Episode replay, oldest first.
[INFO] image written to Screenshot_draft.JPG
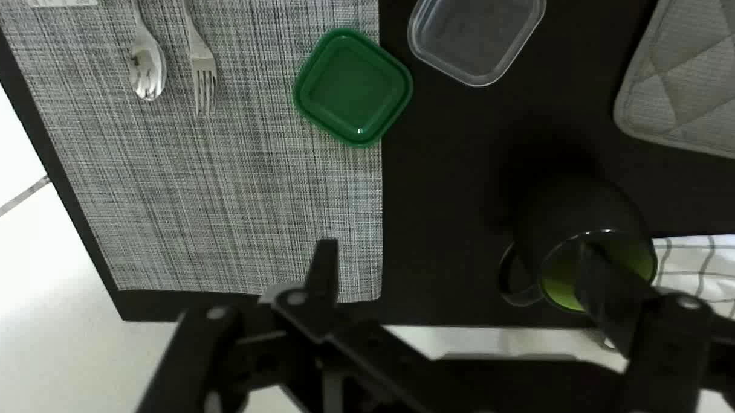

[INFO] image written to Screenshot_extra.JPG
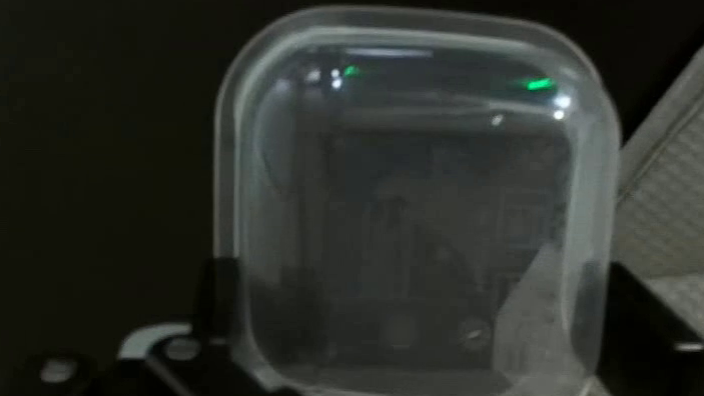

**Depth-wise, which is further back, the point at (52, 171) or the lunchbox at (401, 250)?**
The farther one is the point at (52, 171).

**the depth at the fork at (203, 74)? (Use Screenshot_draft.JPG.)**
Its depth is about 39.8 cm.

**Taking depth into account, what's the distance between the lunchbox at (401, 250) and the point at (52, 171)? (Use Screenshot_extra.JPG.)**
Around 15.7 cm.

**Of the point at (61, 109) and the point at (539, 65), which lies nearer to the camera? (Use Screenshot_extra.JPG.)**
The point at (539, 65) sits closer.

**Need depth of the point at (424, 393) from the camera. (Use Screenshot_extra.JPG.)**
It's roughly 18.4 cm from the lens.

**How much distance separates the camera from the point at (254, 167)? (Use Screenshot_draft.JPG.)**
Roughly 44.8 cm.

